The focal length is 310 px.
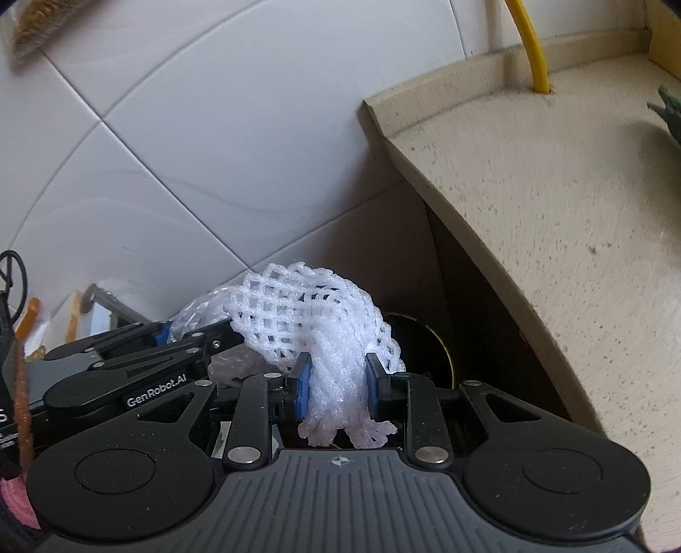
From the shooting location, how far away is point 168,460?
0.168 ft

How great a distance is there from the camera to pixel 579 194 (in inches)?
8.15

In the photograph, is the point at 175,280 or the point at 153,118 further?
the point at 175,280

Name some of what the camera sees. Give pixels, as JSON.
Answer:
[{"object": "white foam fruit net", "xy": [307, 311]}]

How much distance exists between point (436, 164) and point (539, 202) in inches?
3.86

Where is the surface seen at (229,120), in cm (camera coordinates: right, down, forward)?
(-10.0, -14.8, 24.9)

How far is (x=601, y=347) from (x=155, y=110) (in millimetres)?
387

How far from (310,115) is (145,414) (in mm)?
281

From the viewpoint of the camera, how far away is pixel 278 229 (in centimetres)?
36.4

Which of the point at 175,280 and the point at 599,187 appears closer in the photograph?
the point at 599,187

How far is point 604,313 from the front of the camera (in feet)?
0.529

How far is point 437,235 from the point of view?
0.418 metres

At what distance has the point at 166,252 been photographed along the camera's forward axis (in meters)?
0.332

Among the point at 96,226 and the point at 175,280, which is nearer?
the point at 96,226

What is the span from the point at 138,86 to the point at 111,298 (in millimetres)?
266

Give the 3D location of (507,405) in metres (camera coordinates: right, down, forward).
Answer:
(0.046, 0.033, 0.075)

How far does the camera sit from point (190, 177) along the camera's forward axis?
0.278 m

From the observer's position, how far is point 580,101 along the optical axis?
246 mm
